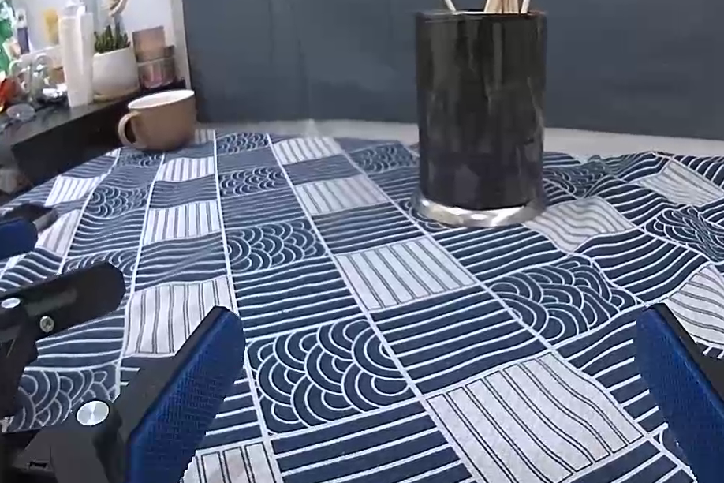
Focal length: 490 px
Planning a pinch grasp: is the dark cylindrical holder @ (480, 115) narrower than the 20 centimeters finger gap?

yep

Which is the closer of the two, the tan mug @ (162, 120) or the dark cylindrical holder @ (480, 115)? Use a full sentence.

In this photo, of the tan mug @ (162, 120) and the dark cylindrical holder @ (480, 115), the one closer to the camera is the dark cylindrical holder.

